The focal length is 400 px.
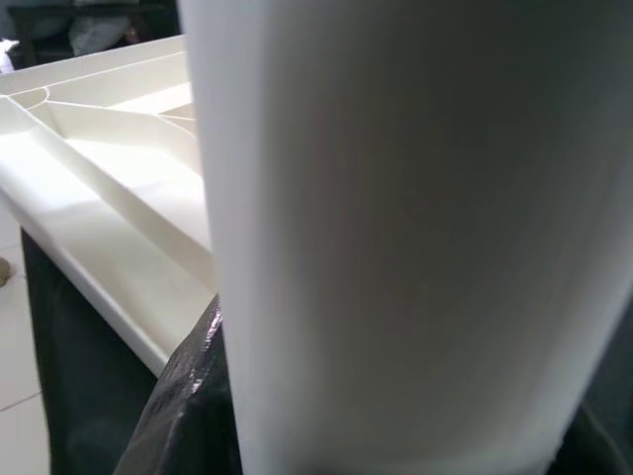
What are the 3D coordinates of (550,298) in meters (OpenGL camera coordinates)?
(0.031, -0.009, -0.052)

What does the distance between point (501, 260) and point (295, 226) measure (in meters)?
0.025

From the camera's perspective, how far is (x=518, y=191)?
0.146 ft

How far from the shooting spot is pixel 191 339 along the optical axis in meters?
0.068

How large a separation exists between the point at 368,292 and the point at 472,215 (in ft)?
0.051

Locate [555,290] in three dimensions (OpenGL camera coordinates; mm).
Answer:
(32, -7, -52)

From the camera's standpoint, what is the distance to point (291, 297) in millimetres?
52

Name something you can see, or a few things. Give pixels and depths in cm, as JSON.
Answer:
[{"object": "leg", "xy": [396, 238], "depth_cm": 4.7}]

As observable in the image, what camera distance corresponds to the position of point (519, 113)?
41mm

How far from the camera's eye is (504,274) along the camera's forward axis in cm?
4.9

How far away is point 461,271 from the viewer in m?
0.049

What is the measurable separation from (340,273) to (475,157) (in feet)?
0.067

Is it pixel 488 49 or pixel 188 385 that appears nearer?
pixel 488 49

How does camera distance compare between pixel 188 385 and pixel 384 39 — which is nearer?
pixel 384 39

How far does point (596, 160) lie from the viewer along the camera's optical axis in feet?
0.144

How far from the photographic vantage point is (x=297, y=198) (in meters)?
0.046
